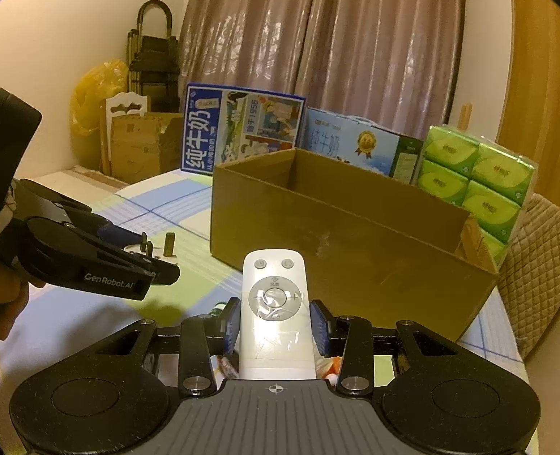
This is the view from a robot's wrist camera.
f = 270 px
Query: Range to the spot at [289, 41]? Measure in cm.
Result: Close to 135.0 centimeters.
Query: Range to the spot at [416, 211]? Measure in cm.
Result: Close to 40.0 centimeters.
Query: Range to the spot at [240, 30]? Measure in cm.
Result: Close to 140.6 centimeters.
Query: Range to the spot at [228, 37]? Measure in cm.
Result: Close to 145.4 centimeters.
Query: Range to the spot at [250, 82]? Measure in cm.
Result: Close to 153.6 centimeters.
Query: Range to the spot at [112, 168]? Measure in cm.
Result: Close to 125.2 centimeters.
